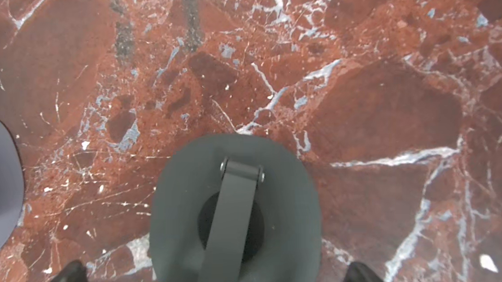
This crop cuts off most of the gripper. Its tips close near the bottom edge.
Q1. Lateral shift needed to align the end effector with the empty dark stand at x=281, y=204?
A: right by 3.2 centimetres
B: left by 3.2 centimetres
A1. A

Q2. how much further forward from the gripper tips to the empty dark stand at x=281, y=204
A: 4.9 centimetres
B: 11.4 centimetres
C: 7.5 centimetres
D: 3.2 centimetres
A2. A

